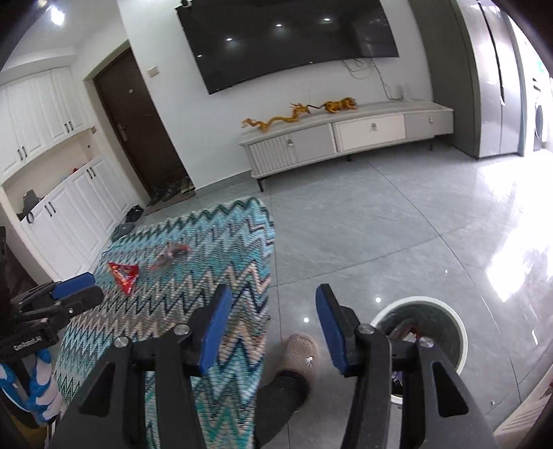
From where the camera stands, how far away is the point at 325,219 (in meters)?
1.109

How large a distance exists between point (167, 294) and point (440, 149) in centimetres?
207.8

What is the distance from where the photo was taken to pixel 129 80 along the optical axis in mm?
1578

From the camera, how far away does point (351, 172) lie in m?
1.434

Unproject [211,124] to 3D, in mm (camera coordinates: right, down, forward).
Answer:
(-510, -792, 1498)

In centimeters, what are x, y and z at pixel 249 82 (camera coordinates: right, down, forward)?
(-19.5, -105.2, 131.2)

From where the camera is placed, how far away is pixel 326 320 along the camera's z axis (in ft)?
0.317

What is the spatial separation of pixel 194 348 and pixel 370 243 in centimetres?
94.3

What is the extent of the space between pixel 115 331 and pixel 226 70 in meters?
1.592

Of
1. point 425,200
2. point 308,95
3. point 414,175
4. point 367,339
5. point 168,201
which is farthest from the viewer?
point 168,201

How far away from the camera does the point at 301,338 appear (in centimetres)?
60.5

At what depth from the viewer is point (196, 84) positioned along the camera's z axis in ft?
4.224

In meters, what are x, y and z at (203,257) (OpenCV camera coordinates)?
(-0.141, 0.063, 0.393)

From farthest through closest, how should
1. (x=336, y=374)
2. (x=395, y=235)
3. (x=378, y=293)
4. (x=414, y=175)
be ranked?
(x=414, y=175)
(x=395, y=235)
(x=378, y=293)
(x=336, y=374)

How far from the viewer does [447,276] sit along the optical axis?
2.022 feet

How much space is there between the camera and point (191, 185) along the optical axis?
209.3cm

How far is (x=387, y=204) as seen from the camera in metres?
1.058

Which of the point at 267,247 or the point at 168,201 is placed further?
the point at 168,201

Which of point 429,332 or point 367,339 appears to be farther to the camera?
point 429,332

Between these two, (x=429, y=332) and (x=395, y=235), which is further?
(x=395, y=235)

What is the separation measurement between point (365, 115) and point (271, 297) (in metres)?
1.308

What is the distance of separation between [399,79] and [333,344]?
2.041m

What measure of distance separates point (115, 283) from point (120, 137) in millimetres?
2507
